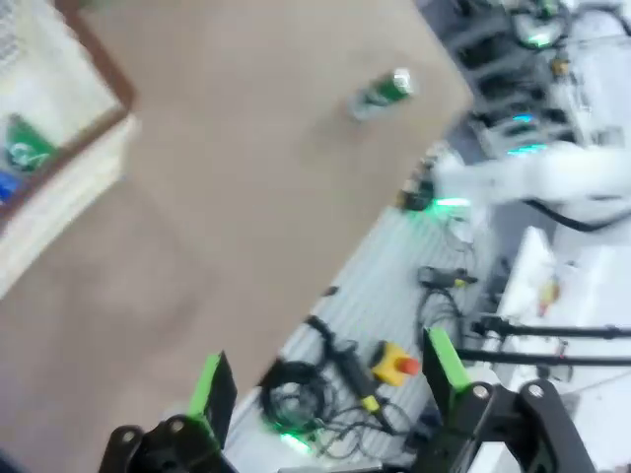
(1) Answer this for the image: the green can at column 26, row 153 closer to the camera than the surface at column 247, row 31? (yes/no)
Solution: yes
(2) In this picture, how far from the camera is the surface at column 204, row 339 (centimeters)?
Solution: 46.1 centimeters
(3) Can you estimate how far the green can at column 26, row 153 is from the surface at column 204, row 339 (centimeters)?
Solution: 33.7 centimeters
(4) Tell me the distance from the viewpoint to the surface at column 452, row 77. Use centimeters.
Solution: 99.9 centimeters
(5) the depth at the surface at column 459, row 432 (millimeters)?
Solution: 83 millimeters
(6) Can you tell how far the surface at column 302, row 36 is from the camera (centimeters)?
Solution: 63.7 centimeters
